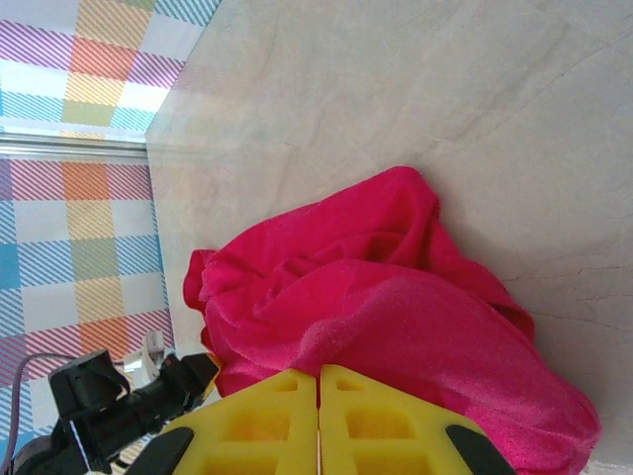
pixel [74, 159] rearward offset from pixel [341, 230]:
51 cm.
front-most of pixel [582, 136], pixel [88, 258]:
Pixel [582, 136].
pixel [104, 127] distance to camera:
81 cm.
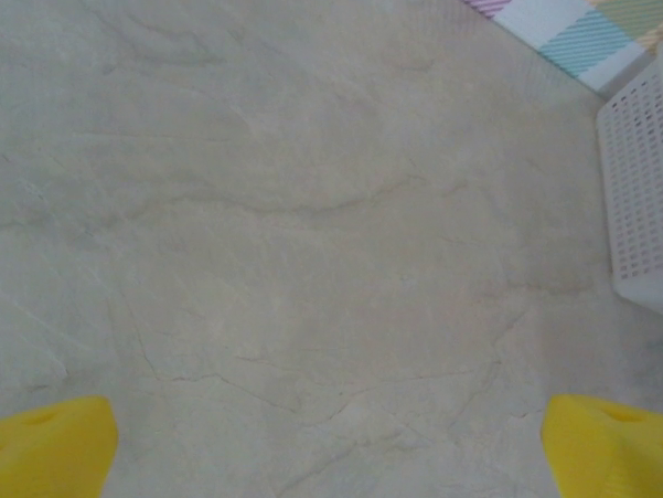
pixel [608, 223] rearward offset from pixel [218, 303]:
27 cm.
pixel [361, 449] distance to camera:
30 cm.
